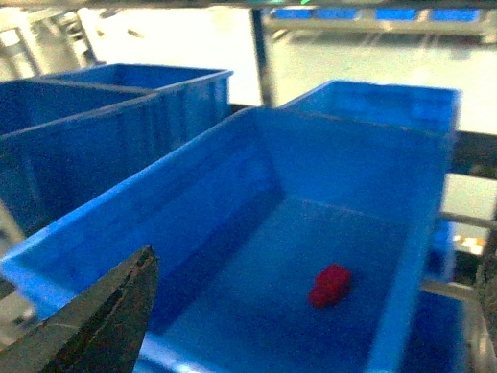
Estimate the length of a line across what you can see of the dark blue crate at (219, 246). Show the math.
Physical size ≈ 33.6 cm
Edges: (54, 222), (421, 276)
Apparent size = √((421 - 54)² + (276 - 222)²) = 371 px
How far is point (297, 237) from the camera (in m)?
0.601
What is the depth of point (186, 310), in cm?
47.9
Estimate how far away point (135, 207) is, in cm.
44.0
